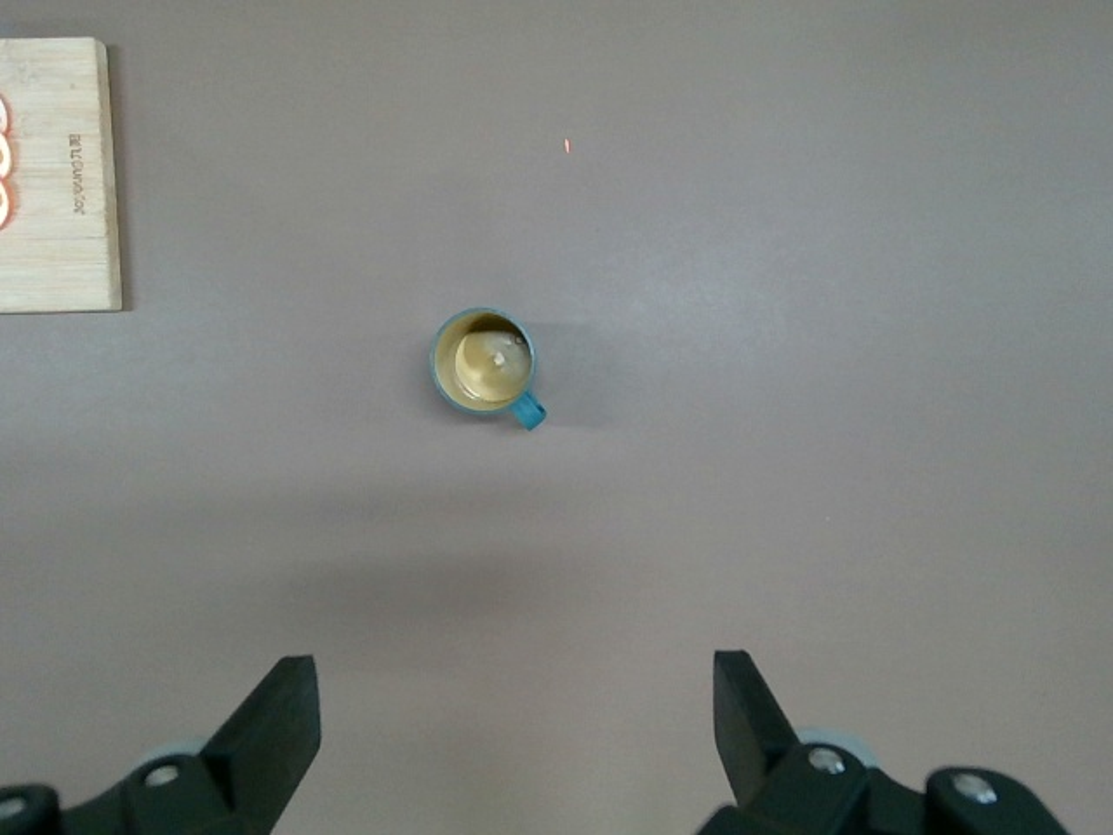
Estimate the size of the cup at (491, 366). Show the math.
Actual size ≈ 9.2 cm
Edge pixels: (479, 414), (506, 313)
Size in pixels = √((506 - 479)² + (414 - 313)²) = 105 px
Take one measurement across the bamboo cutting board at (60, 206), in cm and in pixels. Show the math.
Actual size ≈ 24.3 cm
Edge pixels: (60, 39), (60, 310)
Size in pixels = 310 - 39 = 271 px
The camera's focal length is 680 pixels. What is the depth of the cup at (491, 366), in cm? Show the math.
Depth = focal length · actual size / size in pixels = 680 · 9.2 / 105 = 59.6 cm
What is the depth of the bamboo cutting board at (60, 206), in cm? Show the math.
Depth = focal length · actual size / size in pixels = 680 · 24.3 / 271 = 61.0 cm
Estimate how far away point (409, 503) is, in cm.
63.5
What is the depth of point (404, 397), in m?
0.629
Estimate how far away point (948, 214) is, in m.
0.603
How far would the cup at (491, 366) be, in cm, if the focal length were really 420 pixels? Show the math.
Depth = focal length · actual size / size in pixels = 420 · 9.2 / 105 = 36.8 cm
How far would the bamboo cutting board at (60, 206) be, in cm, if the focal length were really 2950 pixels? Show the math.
Depth = focal length · actual size / size in pixels = 2950 · 24.3 / 271 = 264.5 cm
